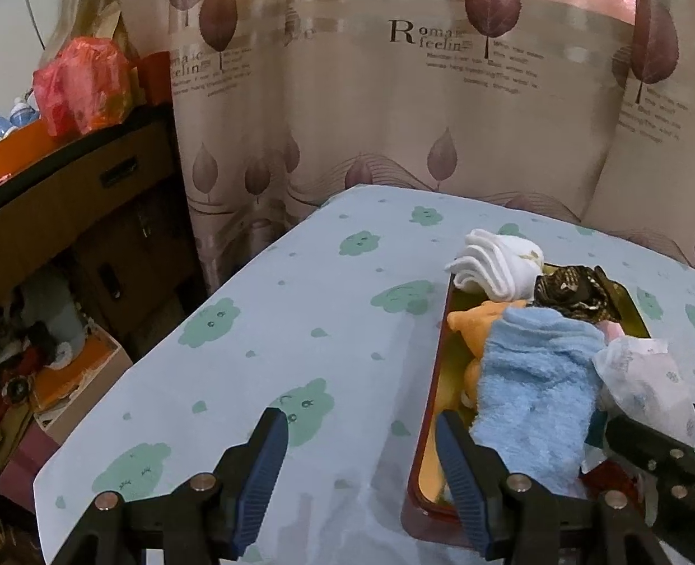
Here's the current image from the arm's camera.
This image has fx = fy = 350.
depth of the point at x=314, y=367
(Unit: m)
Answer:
0.253 m
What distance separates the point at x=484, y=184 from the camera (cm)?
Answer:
52.1 cm
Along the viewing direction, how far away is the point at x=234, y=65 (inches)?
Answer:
20.1 in
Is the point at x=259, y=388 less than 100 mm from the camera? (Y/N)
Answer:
N
